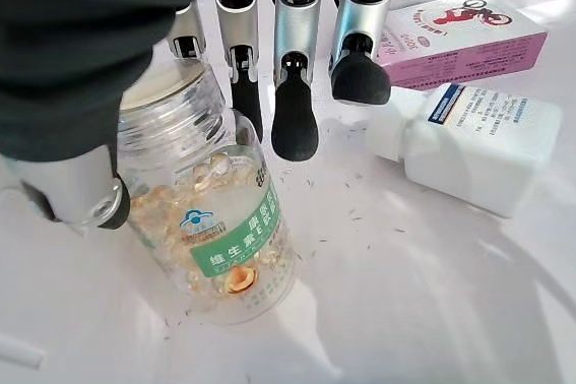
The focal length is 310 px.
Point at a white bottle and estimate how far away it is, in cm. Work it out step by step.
Location: (472, 143)
Edges: (439, 190), (479, 89)
Apparent span = √((479 - 439)² + (190 - 89)²) = 109 px
Actual span ≈ 4.7 cm
Distance = focal length · actual span / apparent span = 310 · 4.7 / 109 = 13.4 cm
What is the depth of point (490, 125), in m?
0.125
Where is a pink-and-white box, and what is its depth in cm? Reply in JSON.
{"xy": [461, 38], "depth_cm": 19.5}
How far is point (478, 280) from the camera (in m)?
0.121
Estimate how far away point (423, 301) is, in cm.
11.9
